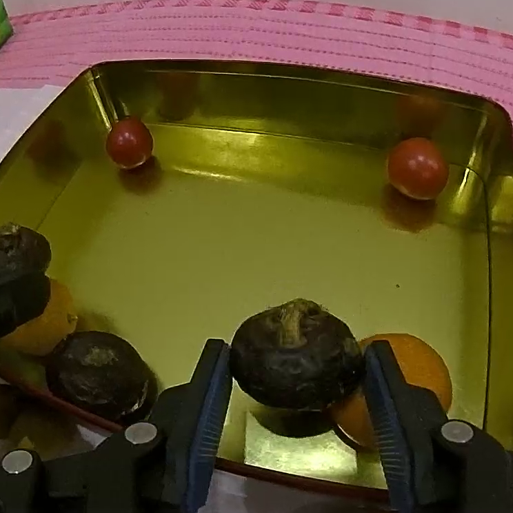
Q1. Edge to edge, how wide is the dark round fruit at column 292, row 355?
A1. 3 centimeters

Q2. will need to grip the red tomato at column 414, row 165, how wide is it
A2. 3 centimeters

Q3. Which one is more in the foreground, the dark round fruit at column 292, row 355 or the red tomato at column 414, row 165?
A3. the dark round fruit

